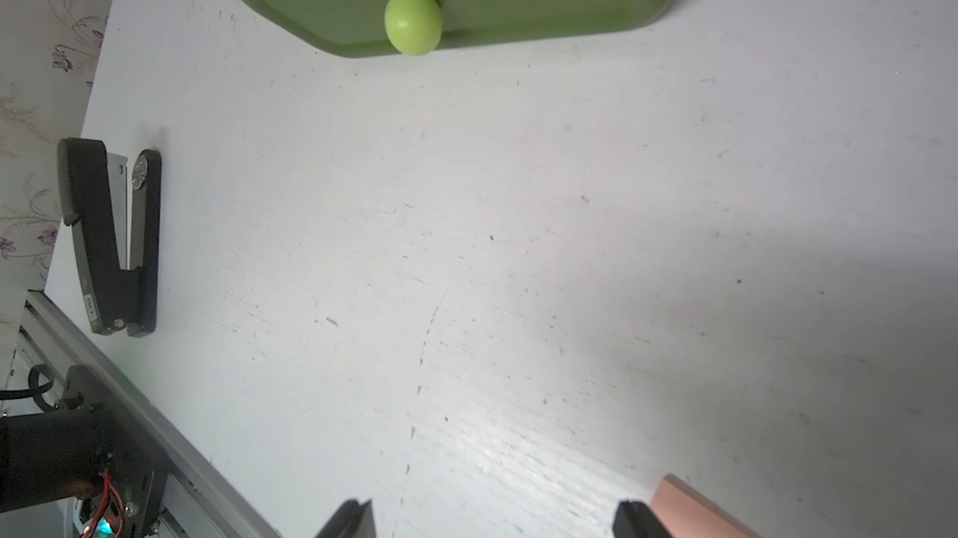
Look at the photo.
Prompt: The black stapler @ (117,256) — how long is it? No need to be exact.
Response: 14cm end to end.

Prompt: Give me the range from the camera to the black stapler @ (117,256). No need to be exact.
Response: I'd say 35cm.

